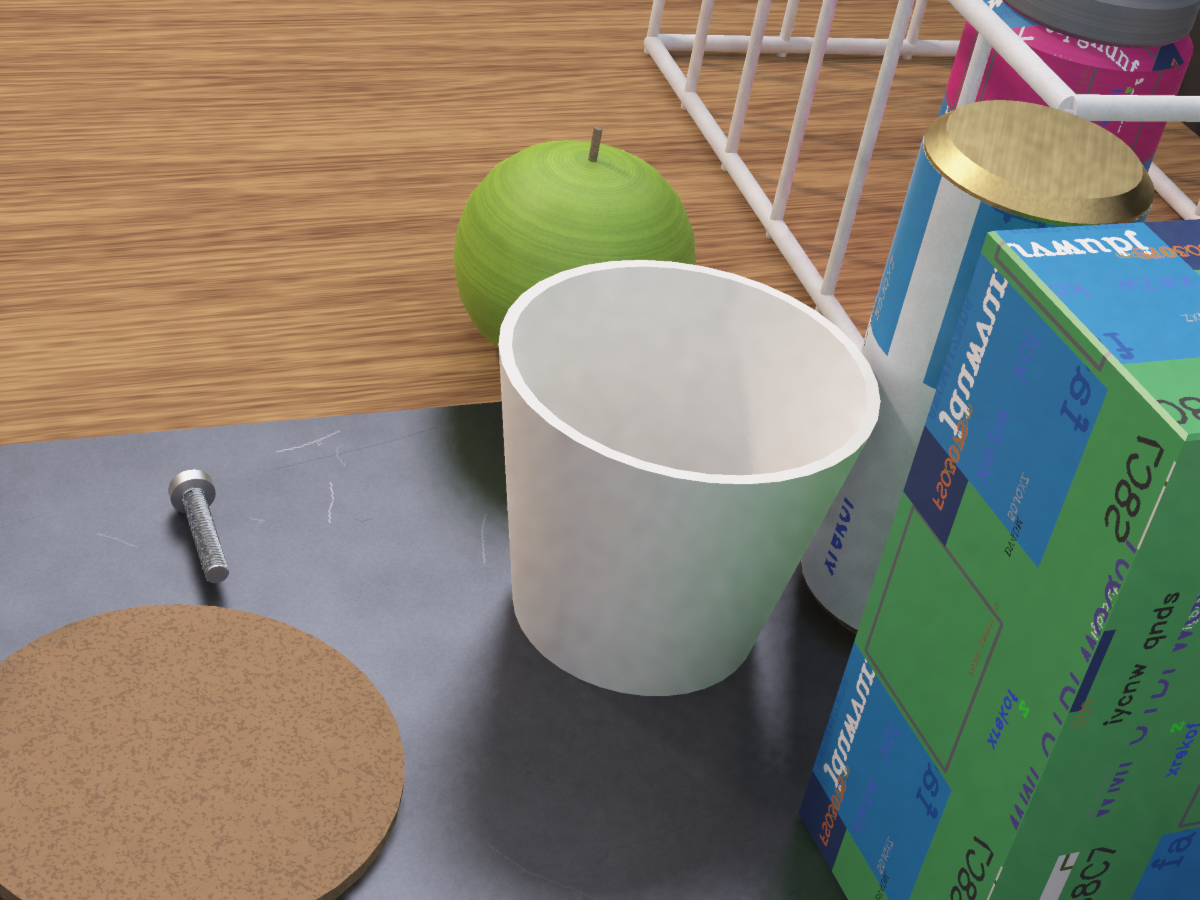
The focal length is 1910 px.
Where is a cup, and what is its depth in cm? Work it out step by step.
Pixel: (678, 397)
Endpoints: (536, 648), (742, 277)
Apparent size = sqrt((742 - 536)**2 + (648 - 277)**2) = 424 px
Actual size ~ 10.5 cm
Depth = focal length * actual size / apparent size = 1910 * 10.5 / 424 = 47.3 cm
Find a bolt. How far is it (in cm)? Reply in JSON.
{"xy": [196, 504], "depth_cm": 47.8}
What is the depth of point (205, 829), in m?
0.40
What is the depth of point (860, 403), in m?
0.45
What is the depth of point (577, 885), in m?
0.41
